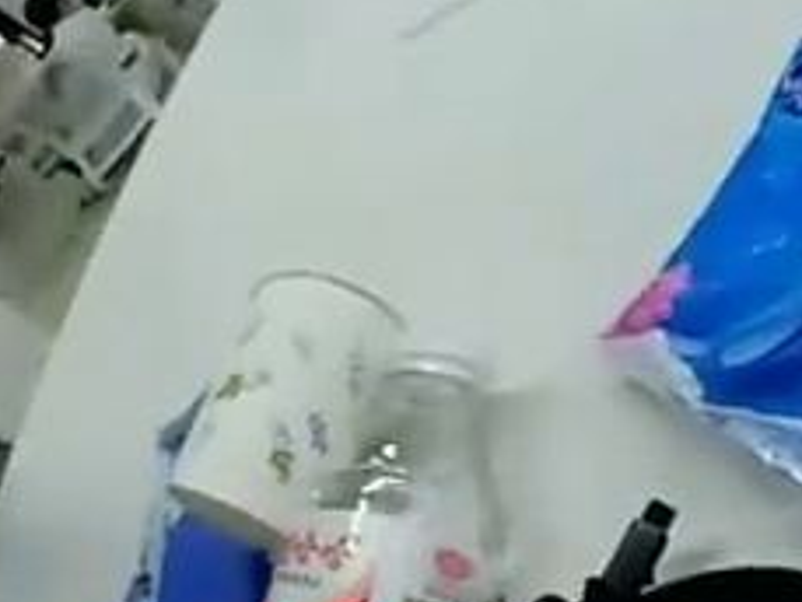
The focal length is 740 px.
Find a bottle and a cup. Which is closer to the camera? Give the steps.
Bottle: pixel (386, 582), depth ≈ 17.7 cm
Cup: pixel (278, 425), depth ≈ 22.6 cm
Compare the depths: 17.7 < 22.6
Closer: bottle
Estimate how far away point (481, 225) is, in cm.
30.1
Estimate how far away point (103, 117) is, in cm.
280.1
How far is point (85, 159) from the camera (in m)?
2.947
